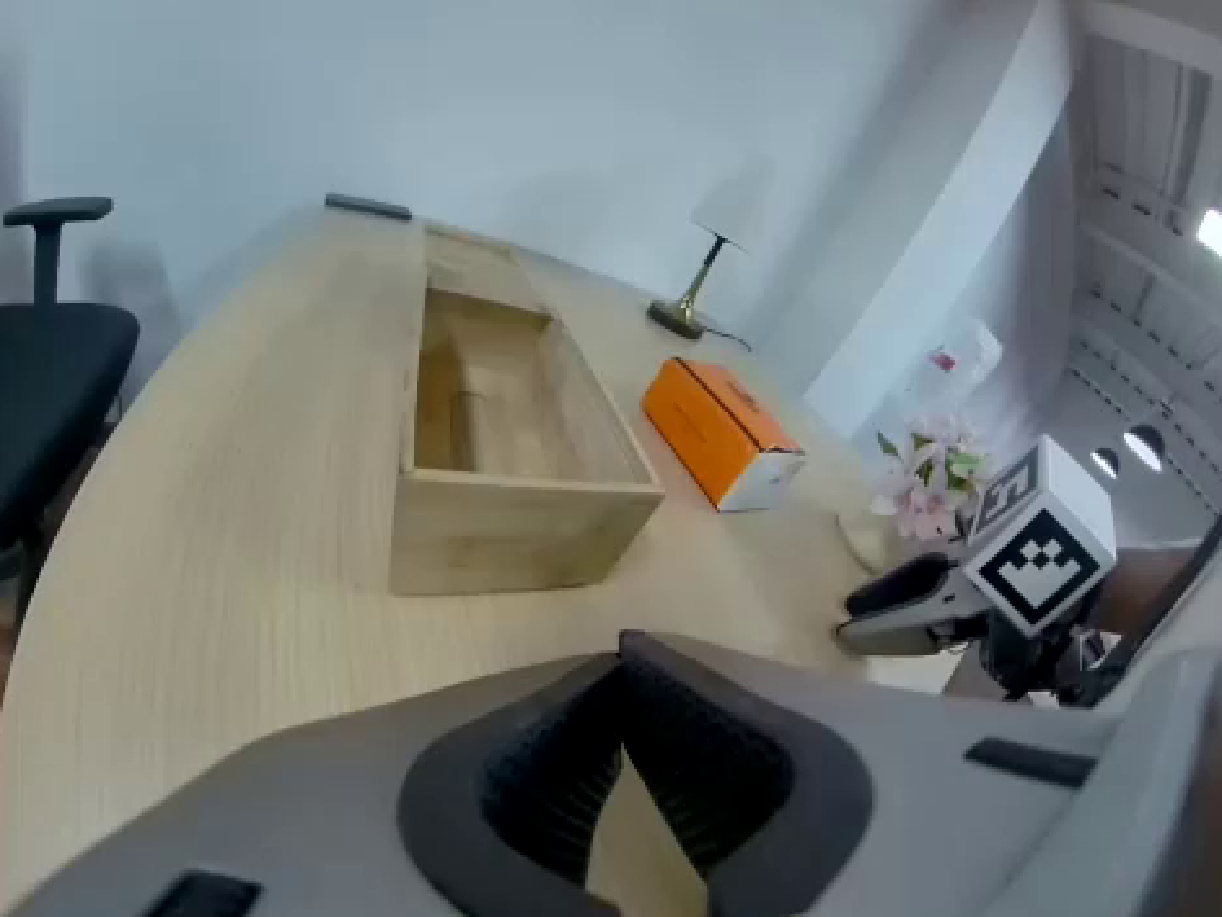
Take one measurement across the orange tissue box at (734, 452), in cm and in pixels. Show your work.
Actual size ≈ 17.2 cm
Edges: (660, 371), (777, 499)
Apparent size = √((777 - 660)² + (499 - 371)²) = 173 px
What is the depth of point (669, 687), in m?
0.083
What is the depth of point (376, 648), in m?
0.139
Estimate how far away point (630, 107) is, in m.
0.673
